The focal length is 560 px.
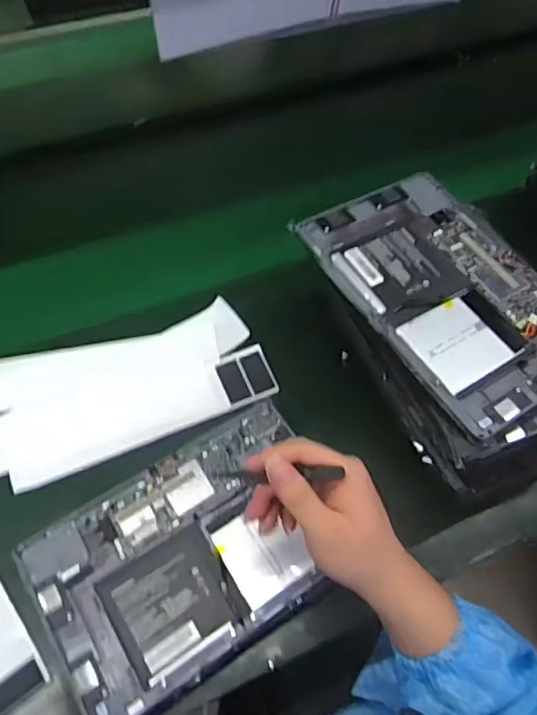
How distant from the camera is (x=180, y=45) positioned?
742 millimetres

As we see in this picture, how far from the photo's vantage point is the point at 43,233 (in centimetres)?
87.1

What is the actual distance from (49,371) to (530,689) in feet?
1.707

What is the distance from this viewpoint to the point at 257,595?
568mm

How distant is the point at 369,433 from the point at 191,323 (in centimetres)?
22.9

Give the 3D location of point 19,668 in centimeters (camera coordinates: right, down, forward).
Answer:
(-19.9, 25.0, 46.9)

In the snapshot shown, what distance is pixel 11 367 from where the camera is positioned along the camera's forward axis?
1.995 ft

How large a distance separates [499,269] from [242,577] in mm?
393

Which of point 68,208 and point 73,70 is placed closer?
point 68,208

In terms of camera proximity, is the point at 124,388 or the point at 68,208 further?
the point at 68,208

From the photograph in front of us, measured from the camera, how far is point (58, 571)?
18.82 inches

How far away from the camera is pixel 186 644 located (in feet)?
1.477

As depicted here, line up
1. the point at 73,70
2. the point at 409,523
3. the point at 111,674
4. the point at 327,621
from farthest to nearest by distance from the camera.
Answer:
the point at 73,70
the point at 409,523
the point at 327,621
the point at 111,674

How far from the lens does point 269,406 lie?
558mm

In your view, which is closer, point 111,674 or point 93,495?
point 111,674

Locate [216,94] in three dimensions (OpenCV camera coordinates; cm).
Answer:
(-12.6, -64.9, 139.5)

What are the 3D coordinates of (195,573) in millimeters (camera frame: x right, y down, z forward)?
(-60, 180, 477)

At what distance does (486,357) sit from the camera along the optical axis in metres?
0.451

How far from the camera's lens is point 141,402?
0.610 m

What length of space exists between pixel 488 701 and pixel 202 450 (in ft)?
0.987

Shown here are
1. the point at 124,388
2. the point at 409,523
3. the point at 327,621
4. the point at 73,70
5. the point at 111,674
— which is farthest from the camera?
the point at 73,70

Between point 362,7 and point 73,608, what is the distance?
83.5 cm

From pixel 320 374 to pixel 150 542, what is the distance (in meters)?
0.254
